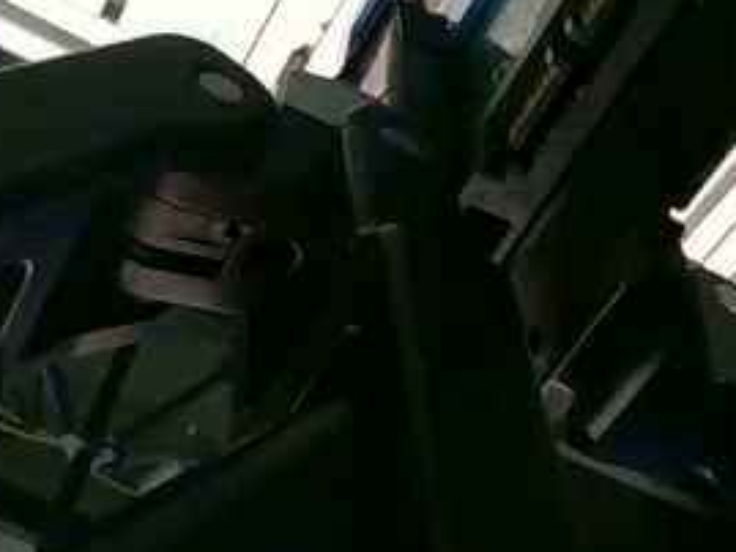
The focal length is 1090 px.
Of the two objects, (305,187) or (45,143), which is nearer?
(45,143)

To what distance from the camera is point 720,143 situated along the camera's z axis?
4.45 inches

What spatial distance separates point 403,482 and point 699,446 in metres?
0.043

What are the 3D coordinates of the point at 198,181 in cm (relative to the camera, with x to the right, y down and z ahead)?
(-1.7, -0.9, 10.8)

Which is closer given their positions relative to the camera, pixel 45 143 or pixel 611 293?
pixel 45 143

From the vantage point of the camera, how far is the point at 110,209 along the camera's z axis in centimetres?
10.2

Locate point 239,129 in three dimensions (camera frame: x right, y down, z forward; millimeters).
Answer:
(-13, -15, 107)

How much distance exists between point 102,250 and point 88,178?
0.038ft

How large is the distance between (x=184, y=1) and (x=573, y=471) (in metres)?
0.409

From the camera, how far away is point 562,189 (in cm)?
11.9

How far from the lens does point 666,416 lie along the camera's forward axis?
0.117 m

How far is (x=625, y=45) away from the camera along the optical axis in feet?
0.359

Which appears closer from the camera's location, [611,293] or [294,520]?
[294,520]

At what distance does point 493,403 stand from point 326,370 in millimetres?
16

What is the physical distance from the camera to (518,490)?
77mm

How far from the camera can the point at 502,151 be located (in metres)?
0.119

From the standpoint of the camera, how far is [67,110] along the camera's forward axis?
0.098 m

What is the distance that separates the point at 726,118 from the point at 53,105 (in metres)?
0.067

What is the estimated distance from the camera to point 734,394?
102 mm

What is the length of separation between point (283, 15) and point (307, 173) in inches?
14.37

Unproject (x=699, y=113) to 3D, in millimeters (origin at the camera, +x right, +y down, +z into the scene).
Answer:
(35, -17, 112)
